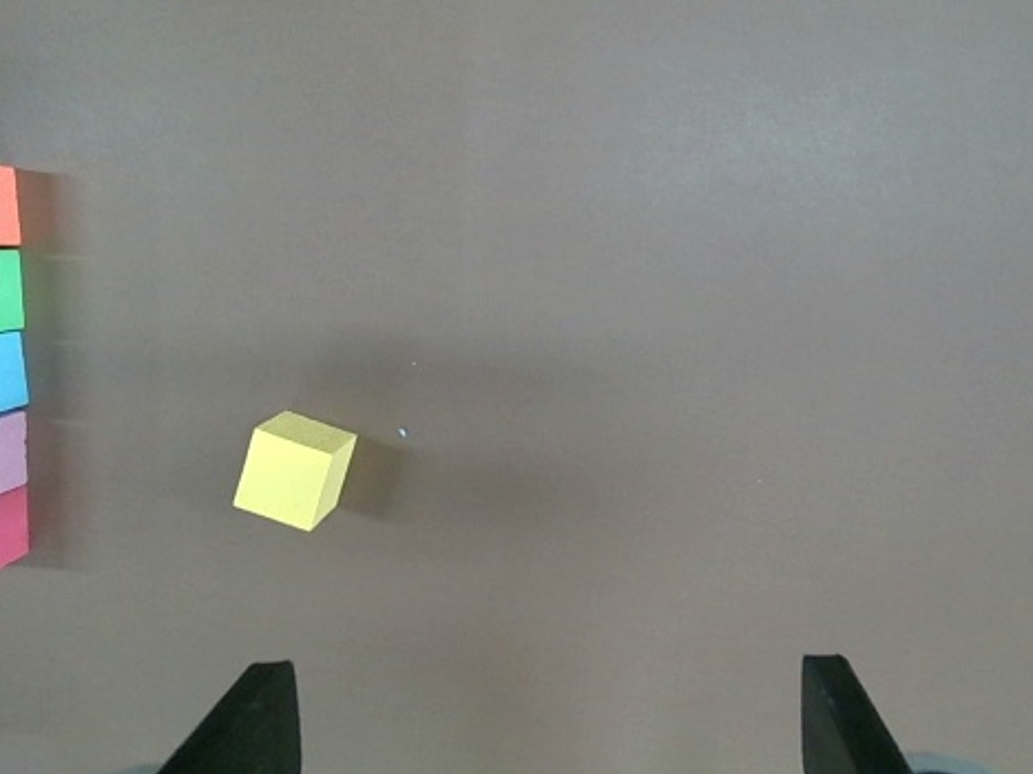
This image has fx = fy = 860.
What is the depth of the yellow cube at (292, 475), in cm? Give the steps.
Actual size ≈ 8.0 cm
Edges: (279, 519), (310, 418)
Size in pixels = √((310 − 279)² + (519 − 418)²) = 106 px
Depth = focal length × actual size ÷ size in pixels = 860 × 8.0 ÷ 106 = 64.9 cm
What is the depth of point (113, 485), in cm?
68.6
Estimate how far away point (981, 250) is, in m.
0.63
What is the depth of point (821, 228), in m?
0.64
